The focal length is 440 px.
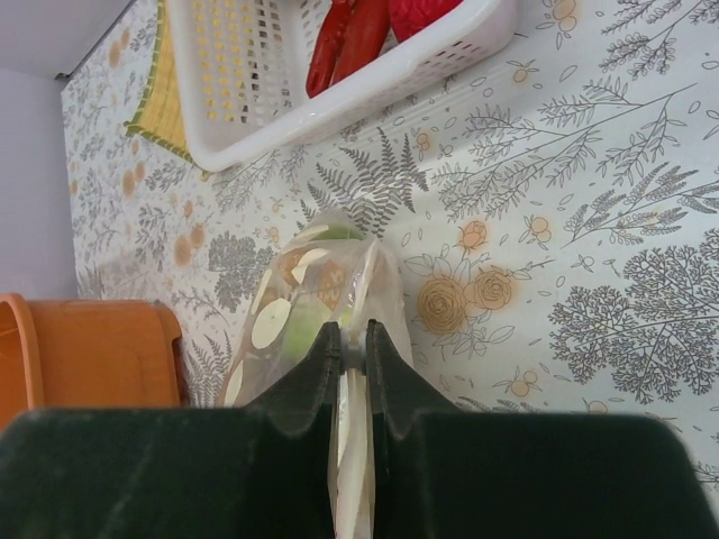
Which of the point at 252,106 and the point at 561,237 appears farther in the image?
the point at 252,106

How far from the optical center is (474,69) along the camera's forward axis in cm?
30.2

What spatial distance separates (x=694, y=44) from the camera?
226 millimetres

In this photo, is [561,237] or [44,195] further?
[44,195]

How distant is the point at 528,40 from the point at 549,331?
7.28 inches

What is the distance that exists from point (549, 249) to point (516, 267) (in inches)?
0.95

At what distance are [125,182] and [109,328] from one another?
10.42 inches

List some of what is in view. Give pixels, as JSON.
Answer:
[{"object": "bag", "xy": [294, 294]}]

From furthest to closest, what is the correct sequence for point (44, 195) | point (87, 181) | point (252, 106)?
1. point (44, 195)
2. point (87, 181)
3. point (252, 106)

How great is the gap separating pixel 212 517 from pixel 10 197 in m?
0.964

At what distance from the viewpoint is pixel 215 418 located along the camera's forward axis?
0.034m

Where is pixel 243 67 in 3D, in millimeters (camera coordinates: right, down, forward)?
(-98, -174, 369)

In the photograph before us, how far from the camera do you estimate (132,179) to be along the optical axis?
637 mm

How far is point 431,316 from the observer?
0.329 meters

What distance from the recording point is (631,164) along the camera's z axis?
245 millimetres

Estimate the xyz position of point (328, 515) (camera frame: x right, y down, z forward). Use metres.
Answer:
(-0.005, 0.039, 0.070)

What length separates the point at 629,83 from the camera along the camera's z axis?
0.800 ft

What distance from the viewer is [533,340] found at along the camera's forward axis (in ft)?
0.928
